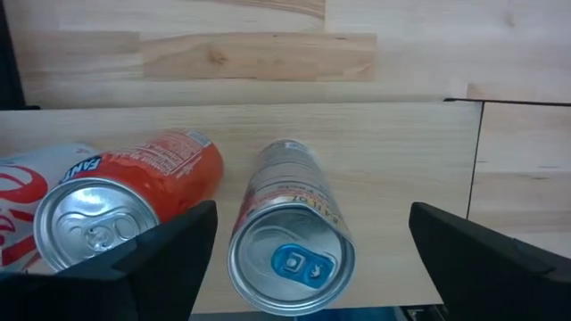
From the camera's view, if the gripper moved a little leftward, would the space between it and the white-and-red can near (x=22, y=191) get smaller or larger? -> Smaller
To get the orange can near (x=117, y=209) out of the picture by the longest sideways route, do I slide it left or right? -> Right
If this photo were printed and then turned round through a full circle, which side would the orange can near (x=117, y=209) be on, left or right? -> Left
